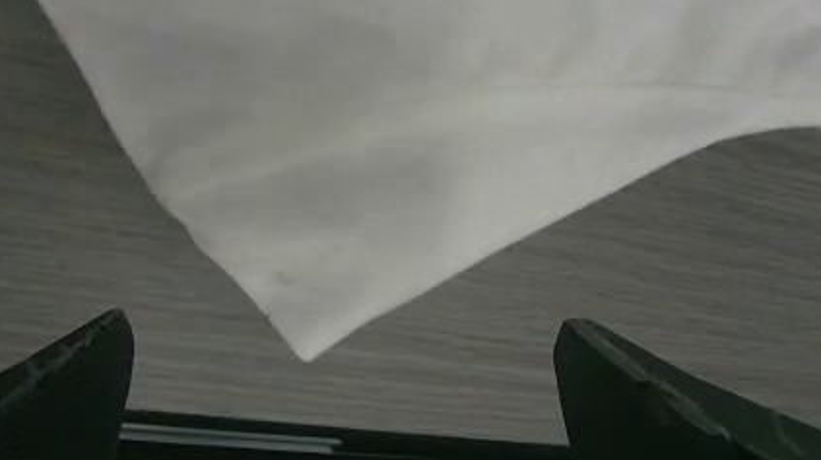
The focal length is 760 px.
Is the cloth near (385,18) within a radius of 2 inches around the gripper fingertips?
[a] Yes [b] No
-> b
